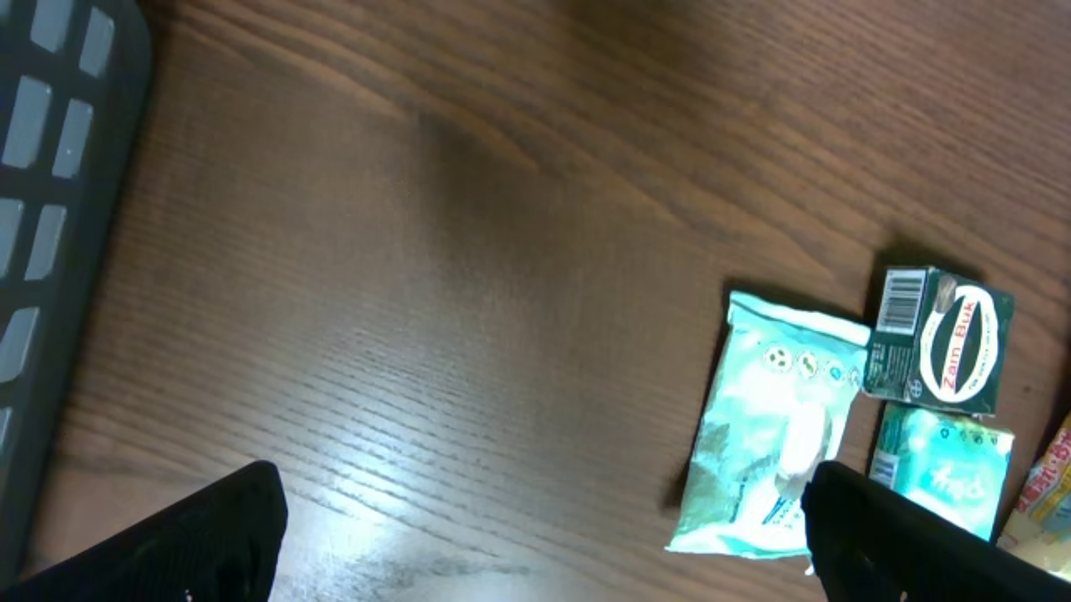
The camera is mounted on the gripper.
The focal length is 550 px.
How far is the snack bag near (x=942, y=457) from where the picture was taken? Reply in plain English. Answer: About 10.0 inches from the camera.
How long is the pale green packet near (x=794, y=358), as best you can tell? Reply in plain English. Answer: It comes to about 4.6 inches.
